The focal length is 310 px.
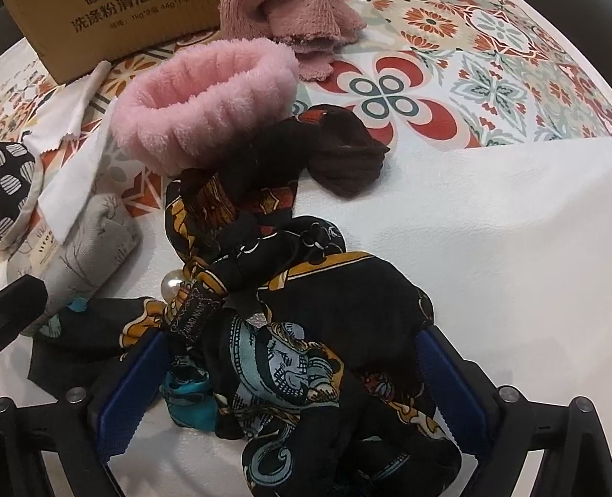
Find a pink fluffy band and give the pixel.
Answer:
[206,100]

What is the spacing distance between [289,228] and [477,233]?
0.310 feet

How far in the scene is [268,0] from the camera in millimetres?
157

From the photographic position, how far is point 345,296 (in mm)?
96

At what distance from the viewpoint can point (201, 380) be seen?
0.315 feet

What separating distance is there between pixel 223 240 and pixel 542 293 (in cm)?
15.6

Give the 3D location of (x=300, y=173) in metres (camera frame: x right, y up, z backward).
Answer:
(-0.003, 0.037, -0.151)

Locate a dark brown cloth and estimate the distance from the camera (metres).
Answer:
(342, 156), 0.138 metres

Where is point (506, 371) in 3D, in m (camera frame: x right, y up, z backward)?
(0.094, -0.057, -0.114)

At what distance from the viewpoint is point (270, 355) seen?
0.086 meters

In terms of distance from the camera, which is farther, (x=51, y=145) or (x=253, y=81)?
(x=51, y=145)

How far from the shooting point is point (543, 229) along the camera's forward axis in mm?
137

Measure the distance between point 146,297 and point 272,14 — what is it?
191 millimetres

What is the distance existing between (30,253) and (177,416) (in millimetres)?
135

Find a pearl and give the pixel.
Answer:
(172, 283)

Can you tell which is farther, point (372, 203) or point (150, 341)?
point (372, 203)

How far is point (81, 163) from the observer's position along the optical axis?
0.462 feet

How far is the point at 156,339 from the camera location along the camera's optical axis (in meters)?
0.092

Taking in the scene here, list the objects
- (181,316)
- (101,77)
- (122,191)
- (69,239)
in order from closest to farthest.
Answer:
(181,316) < (69,239) < (122,191) < (101,77)

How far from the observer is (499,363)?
0.380 feet

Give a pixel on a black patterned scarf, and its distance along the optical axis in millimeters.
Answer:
(312, 346), 88 millimeters
